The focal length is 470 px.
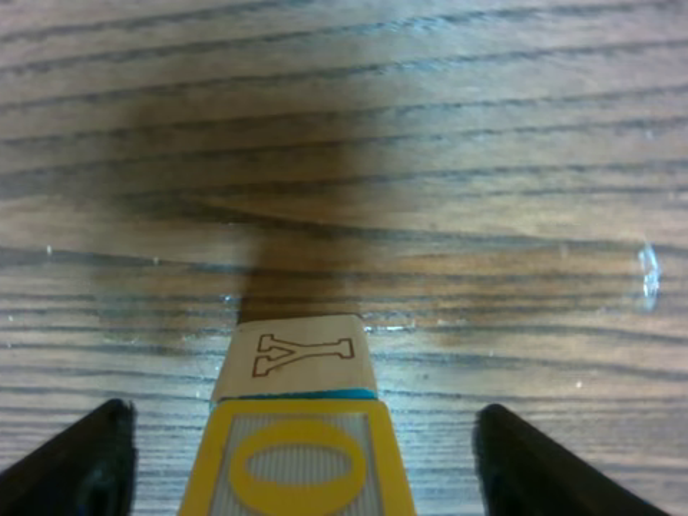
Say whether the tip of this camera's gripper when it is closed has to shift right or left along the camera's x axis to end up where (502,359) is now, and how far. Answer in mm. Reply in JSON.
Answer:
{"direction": "right", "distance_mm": 44}

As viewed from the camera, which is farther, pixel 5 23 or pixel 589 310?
pixel 589 310

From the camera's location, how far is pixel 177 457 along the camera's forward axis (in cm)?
12.0

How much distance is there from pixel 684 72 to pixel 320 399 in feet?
0.325

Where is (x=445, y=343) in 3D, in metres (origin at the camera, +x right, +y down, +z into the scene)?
(0.024, 0.021, 0.114)

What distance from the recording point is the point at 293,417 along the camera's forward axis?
0.249 feet

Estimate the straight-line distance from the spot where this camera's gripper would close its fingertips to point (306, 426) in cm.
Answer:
2.2

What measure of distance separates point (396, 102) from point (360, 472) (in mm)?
70

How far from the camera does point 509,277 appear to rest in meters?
0.110

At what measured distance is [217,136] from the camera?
3.79 inches

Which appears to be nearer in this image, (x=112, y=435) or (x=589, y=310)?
(x=112, y=435)

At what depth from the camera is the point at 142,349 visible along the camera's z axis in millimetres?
110

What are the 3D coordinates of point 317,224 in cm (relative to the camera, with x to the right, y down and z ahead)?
(-0.6, -0.7, 10.3)

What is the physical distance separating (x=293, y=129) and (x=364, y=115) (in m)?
0.015

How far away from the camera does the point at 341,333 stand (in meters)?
0.101

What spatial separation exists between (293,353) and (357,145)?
0.149ft

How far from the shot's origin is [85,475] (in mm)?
66

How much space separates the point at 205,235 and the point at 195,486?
55 millimetres

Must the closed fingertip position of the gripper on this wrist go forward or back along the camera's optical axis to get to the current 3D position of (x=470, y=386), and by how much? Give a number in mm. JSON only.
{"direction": "forward", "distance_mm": 24}

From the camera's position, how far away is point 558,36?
0.312ft

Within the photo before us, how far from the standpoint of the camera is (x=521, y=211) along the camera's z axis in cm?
10.6

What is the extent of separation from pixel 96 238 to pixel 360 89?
6.6 centimetres

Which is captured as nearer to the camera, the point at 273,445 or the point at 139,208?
the point at 273,445

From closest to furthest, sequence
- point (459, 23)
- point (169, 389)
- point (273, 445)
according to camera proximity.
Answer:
1. point (273, 445)
2. point (459, 23)
3. point (169, 389)

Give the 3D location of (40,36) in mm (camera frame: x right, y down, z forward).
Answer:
(-60, -44, 88)

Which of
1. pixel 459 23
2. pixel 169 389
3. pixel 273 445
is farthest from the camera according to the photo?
pixel 169 389

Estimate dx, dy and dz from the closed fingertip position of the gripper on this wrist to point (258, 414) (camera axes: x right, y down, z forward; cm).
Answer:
(-0.9, -0.8, -1.8)
